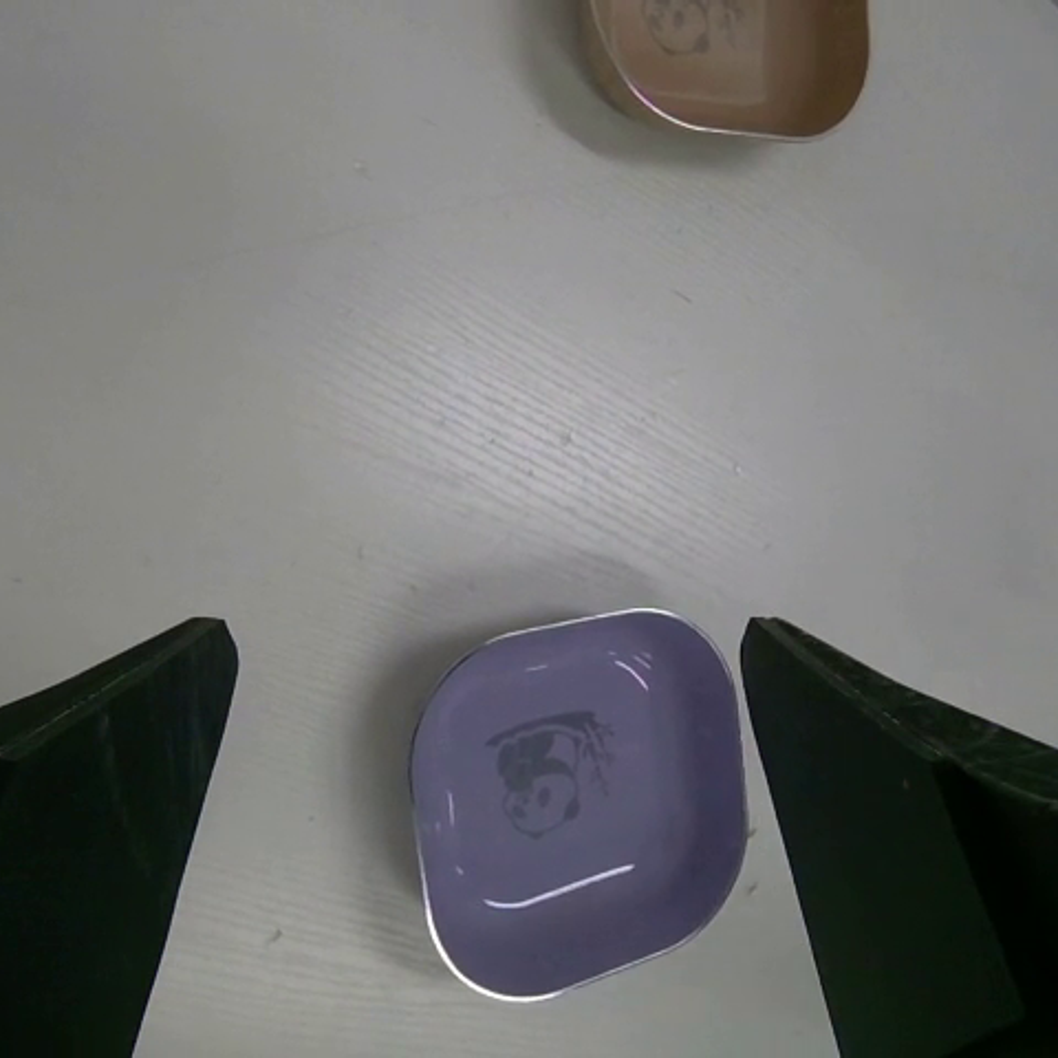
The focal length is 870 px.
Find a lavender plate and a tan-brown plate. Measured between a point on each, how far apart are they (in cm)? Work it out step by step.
Lavender plate: at (578, 776), depth ~ 36.8 cm
Tan-brown plate: at (748, 67), depth ~ 39.4 cm
Difference across the image ~ 32.9 cm
Depth difference = 39.4 - 36.8 = 2.6 cm
Distance = sqrt(difference across the image**2 + depth difference**2) = sqrt(32.9**2 + 2.6**2) = 33.0 cm
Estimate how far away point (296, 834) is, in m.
0.324
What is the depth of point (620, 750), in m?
0.376
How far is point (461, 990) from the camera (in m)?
0.353
